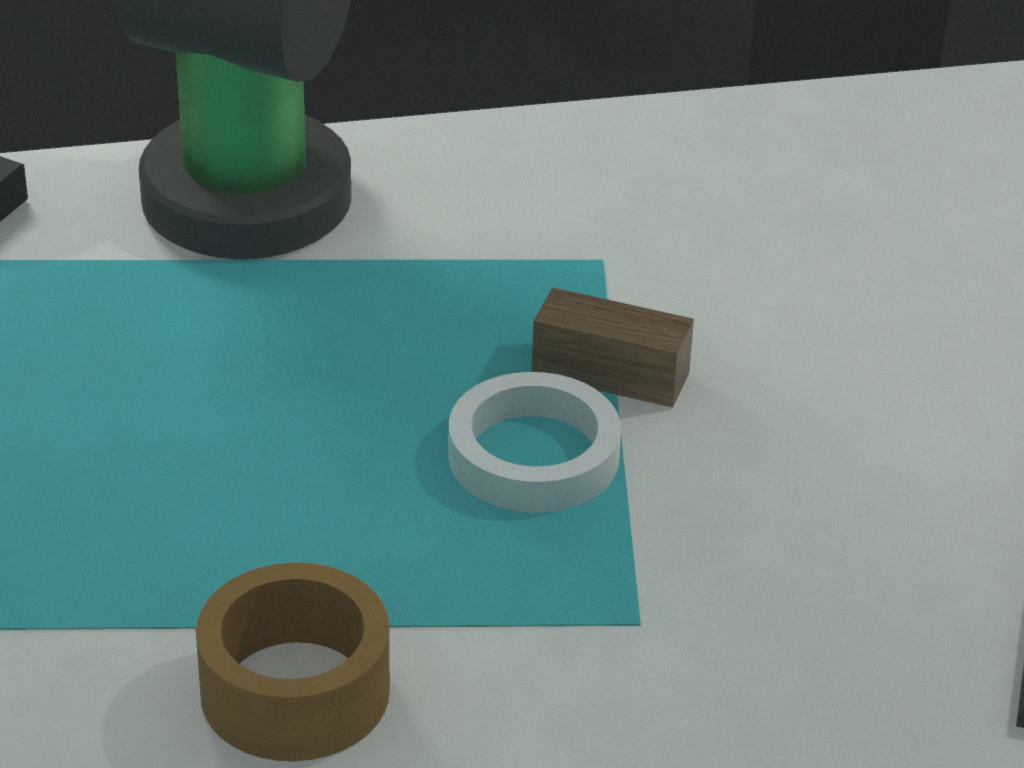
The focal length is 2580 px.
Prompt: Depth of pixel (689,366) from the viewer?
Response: About 1.62 metres.

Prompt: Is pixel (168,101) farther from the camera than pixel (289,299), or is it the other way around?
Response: Pixel (168,101), it's more distant.

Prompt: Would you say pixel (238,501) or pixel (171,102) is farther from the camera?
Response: Pixel (171,102), I'd say.

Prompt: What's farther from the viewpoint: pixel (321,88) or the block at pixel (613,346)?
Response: Pixel (321,88), by depth.

